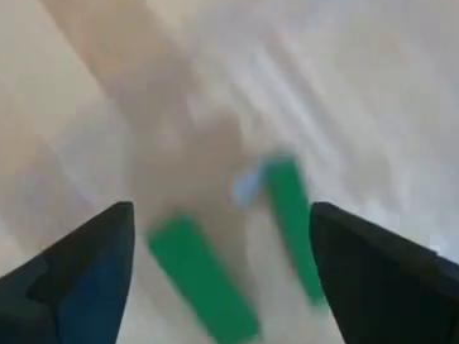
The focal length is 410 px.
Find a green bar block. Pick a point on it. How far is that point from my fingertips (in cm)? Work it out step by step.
Where the fingertips would meet: pixel (214, 226), depth ≈ 10.9 cm
Green bar block: pixel (181, 249), depth ≈ 21.4 cm
Ahead = object depth − fingertip depth = 21.4 − 10.9 = 10.5 cm
Right of the fingertips ≈ -0.7 cm
Down from the fingertips ≈ 3.0 cm
Straight-line distance = √(ahead² + right² + down²) = √(10.5² + (-0.7)² + 3.0²) = 10.9 cm
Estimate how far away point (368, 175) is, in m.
0.209
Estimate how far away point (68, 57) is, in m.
0.221
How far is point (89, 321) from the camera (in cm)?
8.2
